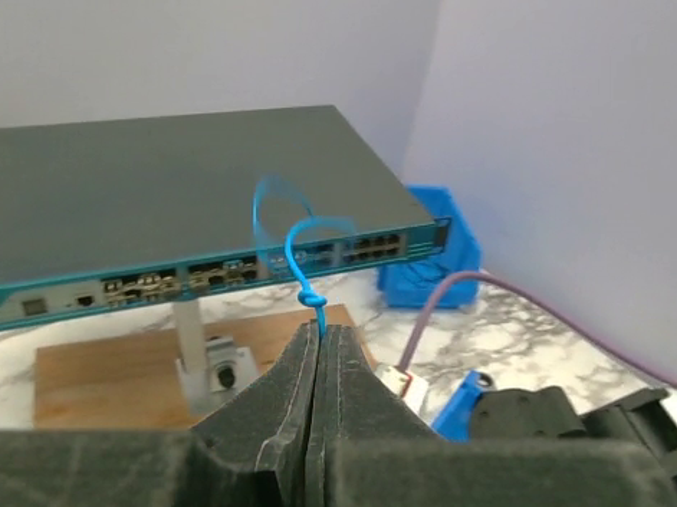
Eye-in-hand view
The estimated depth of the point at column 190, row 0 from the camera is 0.712 m.
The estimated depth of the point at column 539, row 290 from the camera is 1.002 m.
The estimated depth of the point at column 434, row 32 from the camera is 1.024 m.
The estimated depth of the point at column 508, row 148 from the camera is 0.977 m.
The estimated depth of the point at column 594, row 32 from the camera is 0.813 m.
